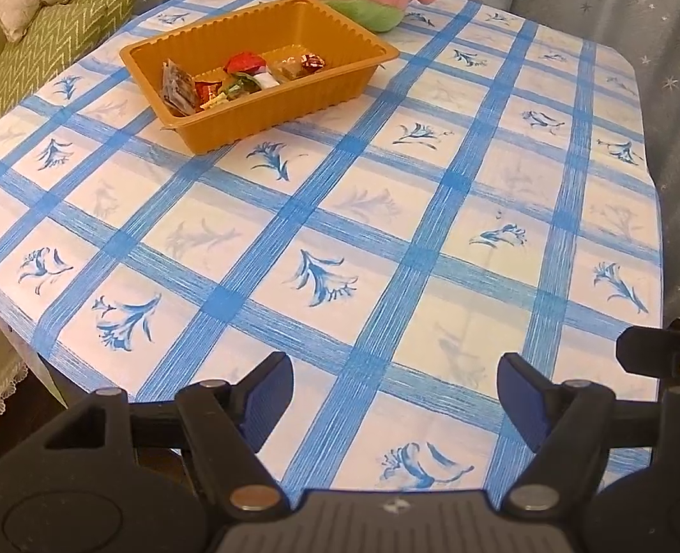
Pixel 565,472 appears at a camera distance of 6.4 centimetres.
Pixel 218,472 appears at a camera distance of 7.0 centimetres.
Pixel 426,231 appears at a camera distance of 41.6 centimetres.
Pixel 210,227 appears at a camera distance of 40.8 centimetres.
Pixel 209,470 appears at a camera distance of 7.0 centimetres.
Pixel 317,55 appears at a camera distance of 56.0 centimetres.
